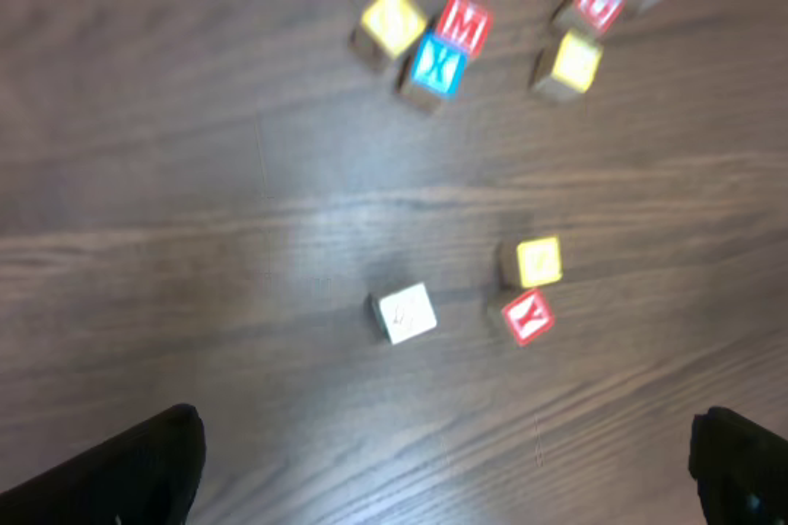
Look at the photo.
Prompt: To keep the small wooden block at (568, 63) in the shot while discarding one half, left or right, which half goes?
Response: left

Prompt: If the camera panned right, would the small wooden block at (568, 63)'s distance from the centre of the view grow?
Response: no

